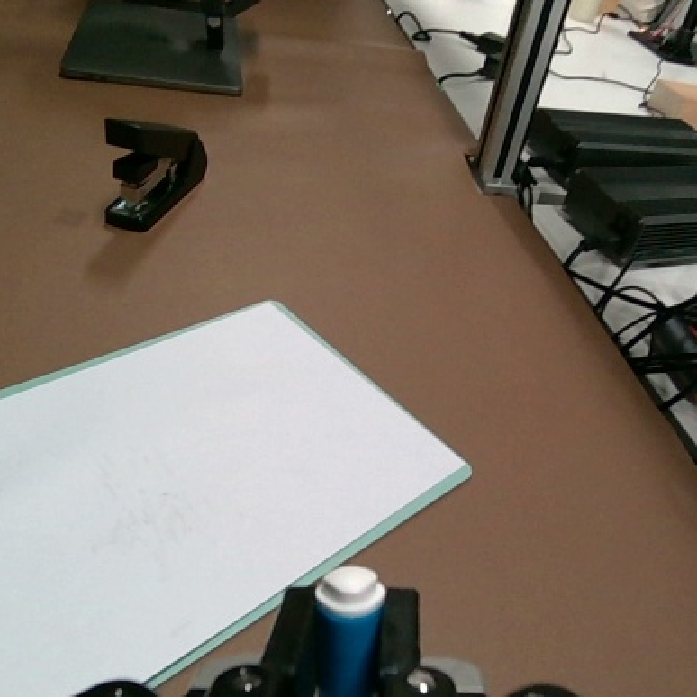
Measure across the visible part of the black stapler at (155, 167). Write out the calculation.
Physical size ≈ 8.4 cm
Edge pixels: (155, 125), (155, 222)
Apparent size = 222 − 125 = 97 px
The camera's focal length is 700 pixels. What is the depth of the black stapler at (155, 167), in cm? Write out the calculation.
Distance = focal length × physical size / apparent size = 700 × 8.4 / 97 = 60.6 cm
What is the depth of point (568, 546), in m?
0.426
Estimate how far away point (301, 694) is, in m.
0.133
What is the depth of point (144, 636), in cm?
33.0
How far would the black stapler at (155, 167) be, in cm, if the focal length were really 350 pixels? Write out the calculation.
Distance = focal length × physical size / apparent size = 350 × 8.4 / 97 = 30.3 cm
